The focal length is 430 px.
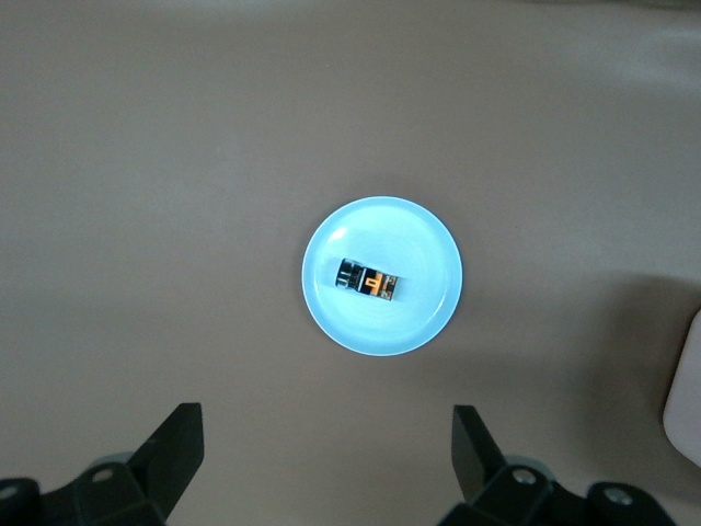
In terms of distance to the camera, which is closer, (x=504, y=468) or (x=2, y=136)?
(x=504, y=468)

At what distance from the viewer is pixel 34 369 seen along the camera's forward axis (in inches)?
20.97

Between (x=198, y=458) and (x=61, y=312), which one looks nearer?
(x=198, y=458)

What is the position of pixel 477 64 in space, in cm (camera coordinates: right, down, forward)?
(14.4, -23.8, 49.4)

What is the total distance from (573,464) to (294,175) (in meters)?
0.49

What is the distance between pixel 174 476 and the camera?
0.13 meters

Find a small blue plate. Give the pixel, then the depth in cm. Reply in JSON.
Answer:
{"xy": [383, 328], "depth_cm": 51.0}

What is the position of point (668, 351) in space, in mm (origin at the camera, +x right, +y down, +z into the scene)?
(375, 100, 502)

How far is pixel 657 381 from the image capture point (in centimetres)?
50.4

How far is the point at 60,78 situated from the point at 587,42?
62.9 cm

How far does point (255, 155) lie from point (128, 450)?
1.329 ft

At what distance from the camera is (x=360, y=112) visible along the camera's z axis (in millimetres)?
502

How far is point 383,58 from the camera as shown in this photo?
0.50 metres

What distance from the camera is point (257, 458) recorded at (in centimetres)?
52.7

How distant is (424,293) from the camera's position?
0.51 m

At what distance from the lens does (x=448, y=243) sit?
491 millimetres

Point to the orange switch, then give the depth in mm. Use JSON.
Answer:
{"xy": [370, 282], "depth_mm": 474}

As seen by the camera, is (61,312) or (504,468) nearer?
(504,468)

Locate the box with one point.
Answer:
(686, 382)

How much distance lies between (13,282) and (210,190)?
0.28 metres
